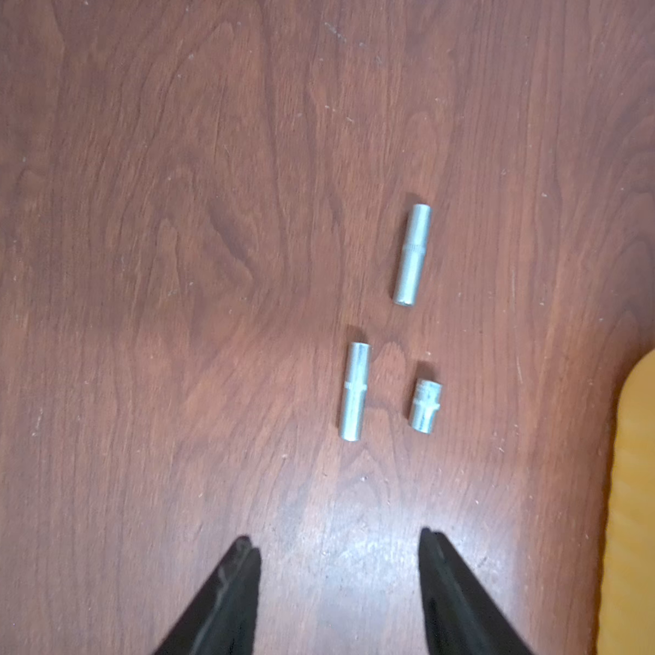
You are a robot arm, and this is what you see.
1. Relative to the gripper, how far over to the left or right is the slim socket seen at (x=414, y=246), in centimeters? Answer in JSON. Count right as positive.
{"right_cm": 3.5}
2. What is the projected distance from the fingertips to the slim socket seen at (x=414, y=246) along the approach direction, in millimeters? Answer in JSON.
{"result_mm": 122}
